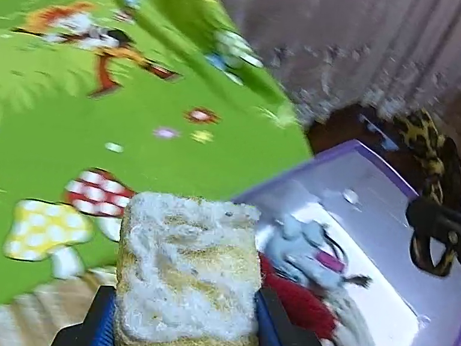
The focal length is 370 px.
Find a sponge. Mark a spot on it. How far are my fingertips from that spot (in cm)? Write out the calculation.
Where the fingertips would meet: pixel (183, 295), depth ~ 13.1 cm
Sponge: pixel (189, 277), depth ~ 11.7 cm
Forward = object depth - fingertip depth = 11.7 - 13.1 = -1.4 cm
Right of the fingertips ~ 0.2 cm
Down from the fingertips ~ -0.9 cm
Total distance = sqrt(forward**2 + right**2 + down**2) = sqrt((-1.4)**2 + 0.2**2 + (-0.9)**2) = 1.7 cm
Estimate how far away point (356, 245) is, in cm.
46.4
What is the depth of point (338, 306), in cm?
36.7
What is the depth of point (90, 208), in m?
0.283
